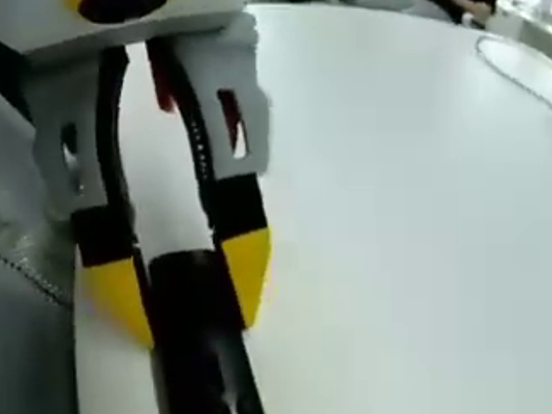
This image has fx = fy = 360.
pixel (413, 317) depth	192 mm
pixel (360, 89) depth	379 mm
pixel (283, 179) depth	264 mm
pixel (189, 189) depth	251 mm
